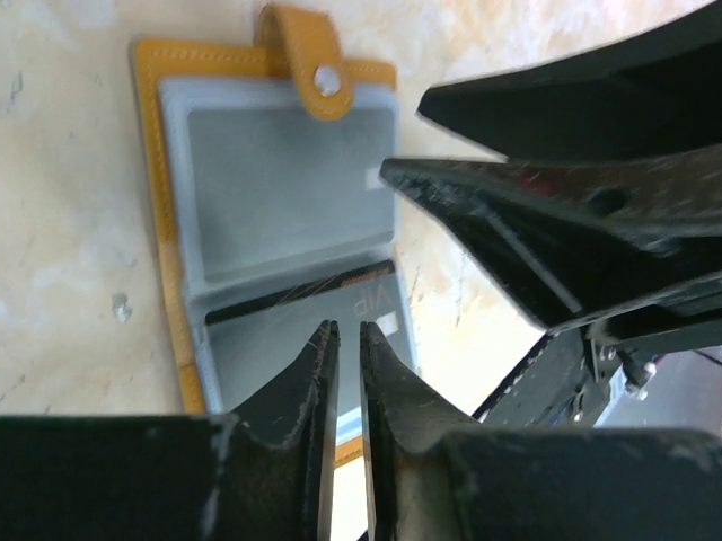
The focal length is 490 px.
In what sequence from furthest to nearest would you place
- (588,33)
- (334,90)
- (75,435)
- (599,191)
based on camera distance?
(588,33), (334,90), (599,191), (75,435)

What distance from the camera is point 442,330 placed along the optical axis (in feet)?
0.844

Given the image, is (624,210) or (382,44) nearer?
(624,210)

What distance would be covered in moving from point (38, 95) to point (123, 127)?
22 millimetres

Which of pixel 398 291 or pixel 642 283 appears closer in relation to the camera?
pixel 642 283

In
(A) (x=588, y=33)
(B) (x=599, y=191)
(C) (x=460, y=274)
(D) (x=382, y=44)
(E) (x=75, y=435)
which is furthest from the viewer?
(A) (x=588, y=33)

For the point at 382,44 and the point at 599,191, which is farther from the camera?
the point at 382,44

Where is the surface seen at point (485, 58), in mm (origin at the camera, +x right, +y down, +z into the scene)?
(62, -106, 244)

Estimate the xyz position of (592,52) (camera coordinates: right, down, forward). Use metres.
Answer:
(0.068, -0.064, 0.144)

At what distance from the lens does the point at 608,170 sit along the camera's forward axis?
117 mm

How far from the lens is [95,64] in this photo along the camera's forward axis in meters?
0.132

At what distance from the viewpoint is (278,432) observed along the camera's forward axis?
72mm

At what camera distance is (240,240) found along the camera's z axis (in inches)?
6.33

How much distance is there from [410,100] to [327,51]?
0.219 feet

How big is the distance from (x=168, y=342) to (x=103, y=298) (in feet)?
0.085

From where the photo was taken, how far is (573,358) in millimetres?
362

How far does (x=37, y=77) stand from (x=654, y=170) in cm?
15.3

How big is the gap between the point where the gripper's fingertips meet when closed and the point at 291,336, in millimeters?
37

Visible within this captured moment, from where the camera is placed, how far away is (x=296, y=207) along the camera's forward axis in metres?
0.174

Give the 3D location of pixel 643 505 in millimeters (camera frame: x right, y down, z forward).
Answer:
(18, 15, 30)

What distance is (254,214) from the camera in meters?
0.163

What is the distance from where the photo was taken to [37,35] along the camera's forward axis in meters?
0.122

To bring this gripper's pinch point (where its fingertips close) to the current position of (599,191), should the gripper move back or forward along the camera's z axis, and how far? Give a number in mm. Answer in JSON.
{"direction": "back", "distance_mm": 34}

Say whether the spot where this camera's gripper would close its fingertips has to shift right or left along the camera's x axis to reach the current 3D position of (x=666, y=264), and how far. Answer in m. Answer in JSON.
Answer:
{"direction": "right", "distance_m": 0.077}

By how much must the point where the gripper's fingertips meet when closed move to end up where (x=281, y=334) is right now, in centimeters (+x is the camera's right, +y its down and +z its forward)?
(-2.5, 0.4, 2.6)

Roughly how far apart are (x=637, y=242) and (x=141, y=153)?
0.137 meters

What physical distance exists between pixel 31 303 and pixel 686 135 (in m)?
0.189
